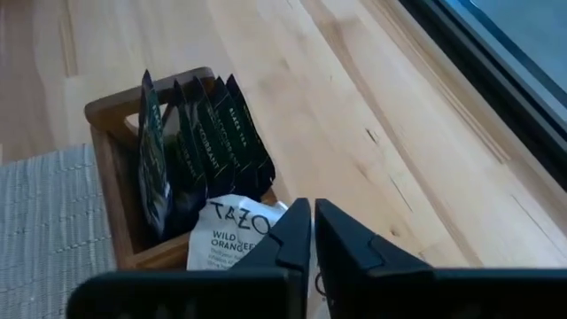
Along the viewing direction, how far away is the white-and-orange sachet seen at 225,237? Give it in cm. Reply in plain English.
From the lens, the white-and-orange sachet seen at 225,237 is about 11.4 cm away.
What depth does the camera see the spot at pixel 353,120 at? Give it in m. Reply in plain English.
The range from the camera to the spot at pixel 353,120 is 0.228 m.
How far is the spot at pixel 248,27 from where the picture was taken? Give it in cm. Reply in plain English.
Looking through the camera, the spot at pixel 248,27 is about 26.9 cm away.
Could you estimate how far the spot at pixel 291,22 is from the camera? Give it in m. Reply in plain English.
The spot at pixel 291,22 lies at roughly 0.275 m from the camera.
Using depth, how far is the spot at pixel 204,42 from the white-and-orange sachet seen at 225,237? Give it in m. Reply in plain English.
The estimated distance from the white-and-orange sachet seen at 225,237 to the spot at pixel 204,42 is 0.205 m.
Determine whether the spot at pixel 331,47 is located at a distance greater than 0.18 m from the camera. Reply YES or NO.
YES
